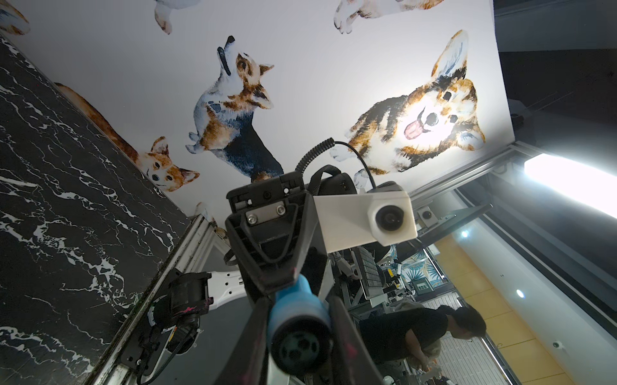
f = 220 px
how far is pixel [514, 152] from pixel [404, 235] in real life
In millimeters, please. Answer: 617mm
What is the Euclidean distance between pixel [96, 344] and pixel [341, 227]? In millimeters, please. Answer: 484mm
From where this photo was taken, how far away is pixel [341, 227]? In millimeters, please. Answer: 187mm
What's the distance to pixel [447, 152] from the camera position? In millimeters, please. Answer: 598mm
Pixel [514, 152] is how far from the camera? In millimeters, please. Answer: 557mm
Which one's further back, pixel [404, 235] or pixel [96, 344]? Answer: pixel [96, 344]
Report the depth value at pixel [131, 287]. In millimeters, please. Answer: 458mm
How far is pixel [199, 258] from where the picture was taken? In millimeters, please. Answer: 642mm
